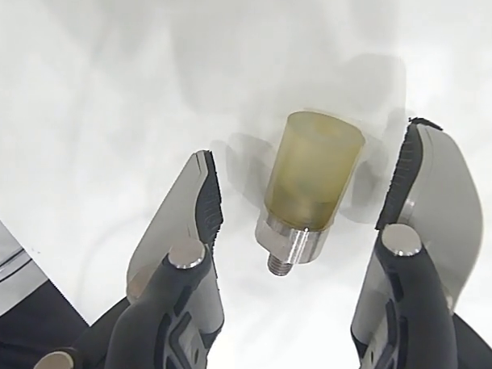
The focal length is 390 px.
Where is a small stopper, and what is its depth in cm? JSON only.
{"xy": [306, 188], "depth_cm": 12.4}
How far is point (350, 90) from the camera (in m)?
0.130
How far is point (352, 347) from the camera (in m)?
0.186
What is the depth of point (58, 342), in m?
0.500
